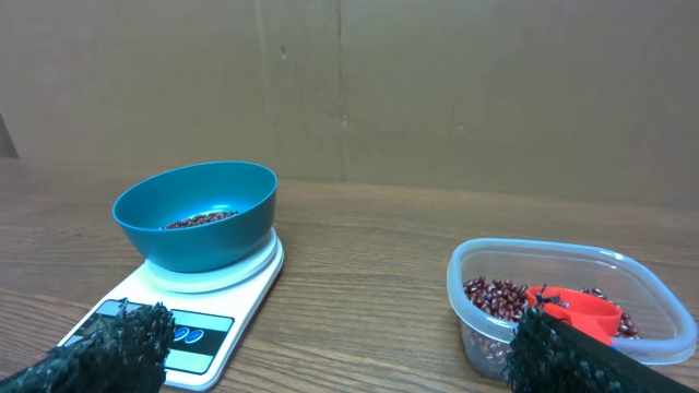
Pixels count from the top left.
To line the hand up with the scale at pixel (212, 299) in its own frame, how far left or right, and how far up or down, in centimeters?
left 13.1 cm, down 16.3 cm
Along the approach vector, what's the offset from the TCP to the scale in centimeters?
about 19.7 cm
